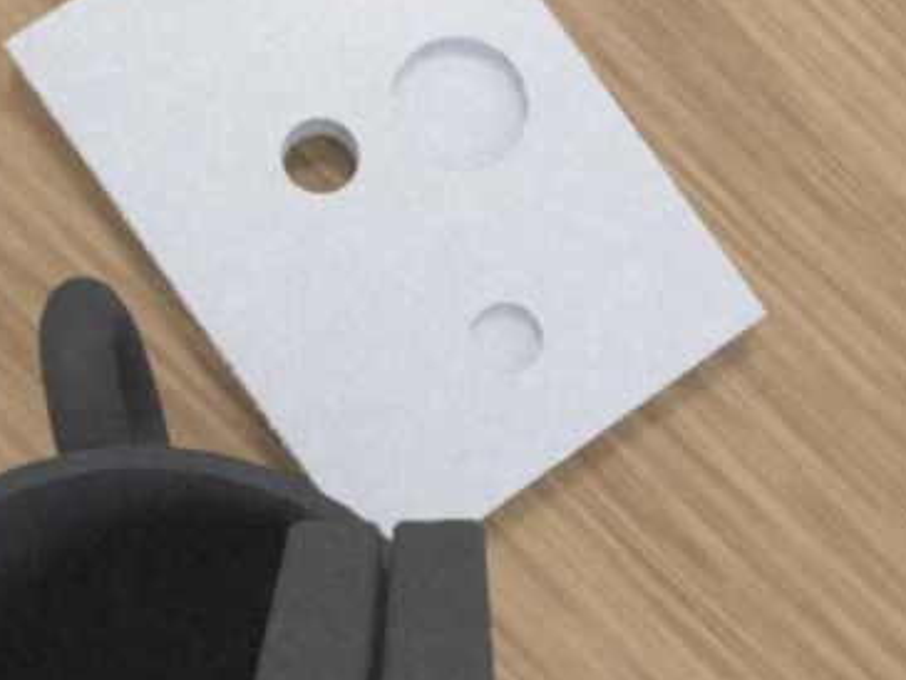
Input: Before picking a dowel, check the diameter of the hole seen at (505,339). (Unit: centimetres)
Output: 1.5 centimetres
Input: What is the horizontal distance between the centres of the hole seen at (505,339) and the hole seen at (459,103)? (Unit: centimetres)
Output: 5.0 centimetres
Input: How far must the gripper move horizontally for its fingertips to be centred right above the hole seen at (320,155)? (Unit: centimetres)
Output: 8.9 centimetres
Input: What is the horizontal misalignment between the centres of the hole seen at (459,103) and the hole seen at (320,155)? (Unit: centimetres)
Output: 3.1 centimetres
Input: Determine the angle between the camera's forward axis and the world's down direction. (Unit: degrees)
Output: 12 degrees
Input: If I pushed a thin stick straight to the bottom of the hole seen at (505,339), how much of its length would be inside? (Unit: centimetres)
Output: 0.3 centimetres
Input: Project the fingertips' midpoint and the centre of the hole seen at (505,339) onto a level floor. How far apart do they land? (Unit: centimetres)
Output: 6.1 centimetres
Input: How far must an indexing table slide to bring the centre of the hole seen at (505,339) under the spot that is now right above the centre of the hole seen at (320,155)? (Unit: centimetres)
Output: 5.3 centimetres
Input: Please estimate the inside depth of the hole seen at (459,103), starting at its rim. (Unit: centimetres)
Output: 0.4 centimetres
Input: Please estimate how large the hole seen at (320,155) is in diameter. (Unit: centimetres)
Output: 1.6 centimetres
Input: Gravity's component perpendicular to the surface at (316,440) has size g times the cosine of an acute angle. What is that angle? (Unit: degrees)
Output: 0 degrees
